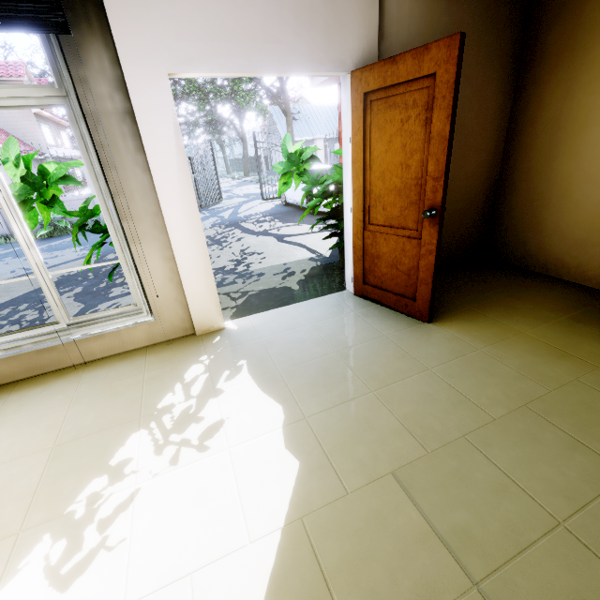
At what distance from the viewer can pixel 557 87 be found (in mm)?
2998

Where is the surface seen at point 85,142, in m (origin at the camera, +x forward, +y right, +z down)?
(2.11, -1.50, -1.11)

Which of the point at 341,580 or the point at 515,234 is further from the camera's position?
the point at 515,234

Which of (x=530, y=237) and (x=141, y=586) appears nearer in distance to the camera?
(x=141, y=586)

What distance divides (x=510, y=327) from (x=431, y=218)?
1.19 m

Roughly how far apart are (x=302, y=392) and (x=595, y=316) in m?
2.69

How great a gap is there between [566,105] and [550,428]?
3183mm

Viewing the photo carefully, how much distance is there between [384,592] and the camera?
113 cm

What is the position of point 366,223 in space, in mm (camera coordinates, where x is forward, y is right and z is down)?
(3000, 661, -764)

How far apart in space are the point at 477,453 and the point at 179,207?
2645mm

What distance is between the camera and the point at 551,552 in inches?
46.9

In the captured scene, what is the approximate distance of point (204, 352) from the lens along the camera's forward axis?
266 centimetres

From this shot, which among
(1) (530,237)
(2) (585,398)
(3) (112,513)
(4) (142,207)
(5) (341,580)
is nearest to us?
(5) (341,580)

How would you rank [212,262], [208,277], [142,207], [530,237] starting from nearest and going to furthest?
[142,207] < [208,277] < [530,237] < [212,262]

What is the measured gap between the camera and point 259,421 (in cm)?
192

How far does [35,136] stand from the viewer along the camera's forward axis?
2238 centimetres

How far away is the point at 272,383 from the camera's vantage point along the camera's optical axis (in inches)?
87.5

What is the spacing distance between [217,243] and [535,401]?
717 centimetres

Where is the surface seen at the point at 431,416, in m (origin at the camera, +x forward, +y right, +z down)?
(1.83, 0.80, 0.71)

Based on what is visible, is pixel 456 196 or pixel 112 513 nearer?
pixel 112 513

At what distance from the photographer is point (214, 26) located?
213 cm

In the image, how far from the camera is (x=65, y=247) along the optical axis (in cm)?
884

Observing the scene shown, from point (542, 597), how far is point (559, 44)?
4312 mm
